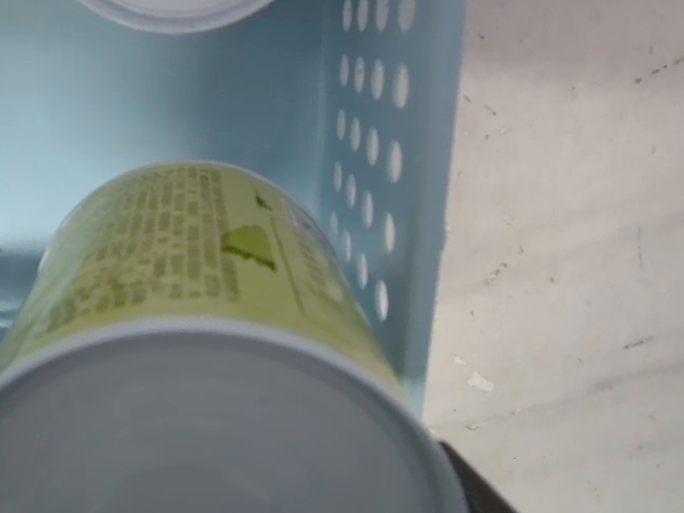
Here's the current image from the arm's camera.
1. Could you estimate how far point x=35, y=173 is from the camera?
17.5 centimeters
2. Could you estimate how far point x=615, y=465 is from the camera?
25.5 centimeters
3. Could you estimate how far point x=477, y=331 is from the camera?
22.7 centimeters
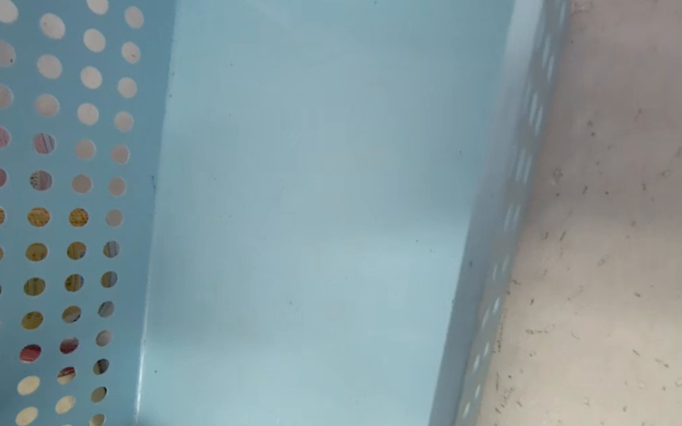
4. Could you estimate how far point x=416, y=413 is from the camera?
18.0 centimeters
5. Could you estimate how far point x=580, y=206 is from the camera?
14.9 centimeters
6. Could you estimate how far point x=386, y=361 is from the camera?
18.8 centimeters
